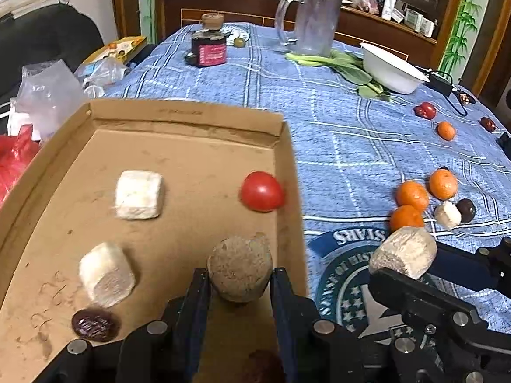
Q1. With the camera turning rightward, would whatever is at the centre of the current view leave the shot later or earlier than the cardboard tray @ (23, 243)?
[A] later [B] earlier
A1. [A] later

Q2. Taking max over x of the image's centre point and the cardboard tray @ (23, 243), which would be picked, the centre or the object?
[A] the centre [B] the object
A2. [A] the centre

